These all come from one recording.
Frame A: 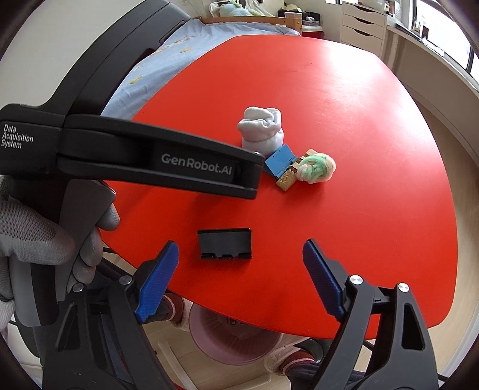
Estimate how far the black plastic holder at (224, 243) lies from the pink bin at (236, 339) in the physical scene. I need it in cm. Approximately 47.5 centimeters
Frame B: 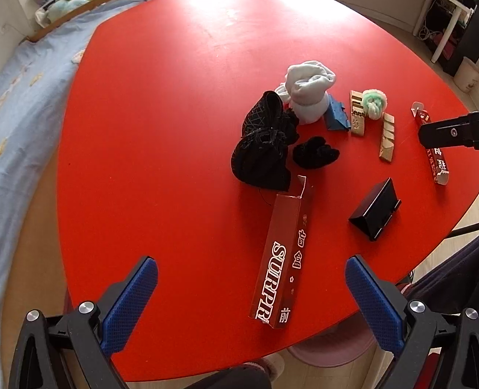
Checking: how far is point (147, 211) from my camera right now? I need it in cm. Approximately 15.9 centimeters
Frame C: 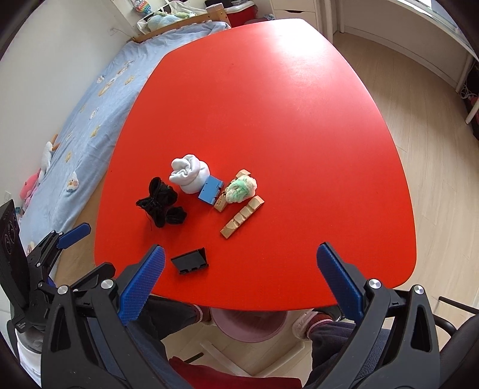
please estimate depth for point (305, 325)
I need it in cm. Approximately 44.0 centimeters
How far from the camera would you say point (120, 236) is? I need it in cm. Approximately 25.9 centimeters
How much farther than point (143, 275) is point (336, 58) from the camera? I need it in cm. Approximately 17.4 centimeters
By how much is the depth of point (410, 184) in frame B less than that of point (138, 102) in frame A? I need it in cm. 35.0 centimeters
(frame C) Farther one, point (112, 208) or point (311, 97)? Point (112, 208)
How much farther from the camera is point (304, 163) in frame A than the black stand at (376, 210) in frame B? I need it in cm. 2.4 centimeters
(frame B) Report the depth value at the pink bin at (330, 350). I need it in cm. Approximately 36.6 centimeters
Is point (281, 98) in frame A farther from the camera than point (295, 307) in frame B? Yes
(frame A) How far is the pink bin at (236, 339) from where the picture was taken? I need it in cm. Approximately 41.6 centimeters
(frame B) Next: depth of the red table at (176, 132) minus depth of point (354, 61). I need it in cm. Approximately -3.1 centimeters
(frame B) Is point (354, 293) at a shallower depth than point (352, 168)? Yes
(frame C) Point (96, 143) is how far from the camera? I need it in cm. Approximately 51.1 centimeters
